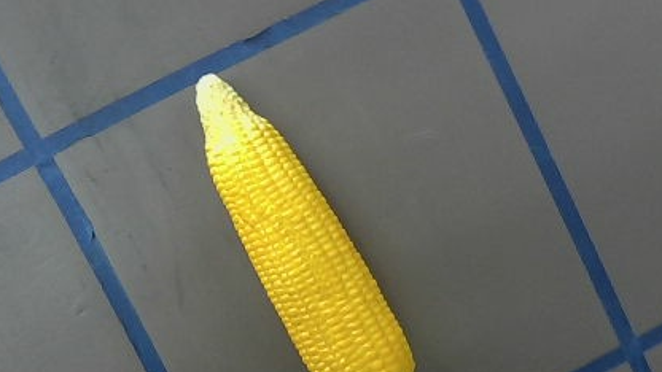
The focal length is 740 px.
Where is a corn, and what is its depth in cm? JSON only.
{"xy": [342, 328], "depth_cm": 35.2}
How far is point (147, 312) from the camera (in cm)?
38.9
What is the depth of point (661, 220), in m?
0.407
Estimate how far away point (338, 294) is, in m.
0.352
